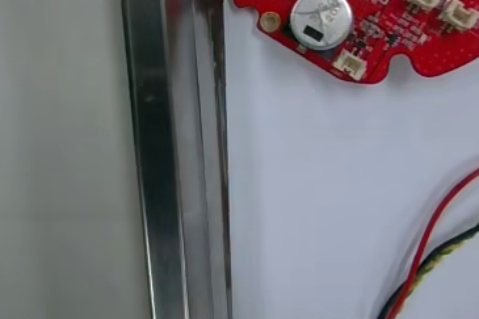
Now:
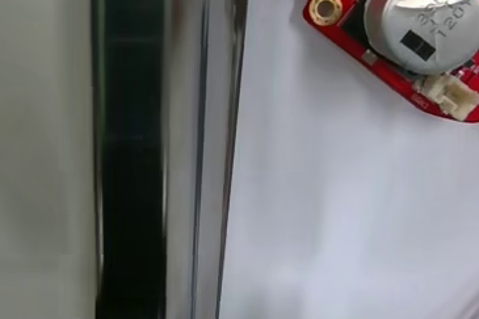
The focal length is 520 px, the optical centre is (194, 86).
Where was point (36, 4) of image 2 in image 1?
[94, 37]
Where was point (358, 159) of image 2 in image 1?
[311, 121]
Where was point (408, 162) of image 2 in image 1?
[346, 120]
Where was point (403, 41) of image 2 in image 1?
[304, 31]
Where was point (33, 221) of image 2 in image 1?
[100, 181]
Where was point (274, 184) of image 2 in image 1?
[256, 142]
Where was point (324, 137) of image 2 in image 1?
[285, 107]
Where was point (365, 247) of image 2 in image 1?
[327, 184]
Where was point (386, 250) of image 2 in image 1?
[342, 186]
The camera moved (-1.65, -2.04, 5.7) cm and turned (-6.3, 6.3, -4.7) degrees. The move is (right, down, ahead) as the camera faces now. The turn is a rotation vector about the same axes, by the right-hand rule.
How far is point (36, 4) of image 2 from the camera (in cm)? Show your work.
Same point in image 1: (94, 37)
Lens distortion: small
With the camera's turn undone = (94, 37) rotated by (6.3, -6.3, 4.7) degrees = (38, -35)
Disparity in y = -35 − 4 = -39 px
Pixels from centre = -35 − 86 = -121 px
Depth = (focal length × move down − pixels from centre × move ahead) ÷ disparity = (520 × (-2.04) − (-121) × 5.7) ÷ (-39) = (-1060.8 − (-689.7)) ÷ (-39) = -371.1 ÷ (-39) = 9.5 cm
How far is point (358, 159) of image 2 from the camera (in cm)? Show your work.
Same point in image 1: (311, 121)
Lens distortion: small
With the camera's turn undone = (311, 121) rotated by (6.3, -6.3, 4.7) degrees = (251, 71)
Disparity in x = 251 − 358 = -107 px
Pixels from centre = 251 − 194 = 57 px
Depth = (focal length × move right − pixels from centre × move ahead) ÷ disparity = (520 × (-1.65) − 57 × 5.7) ÷ (-107) = (-858 − 324.9) ÷ (-107) = -1182.9 ÷ (-107) = 11.1 cm
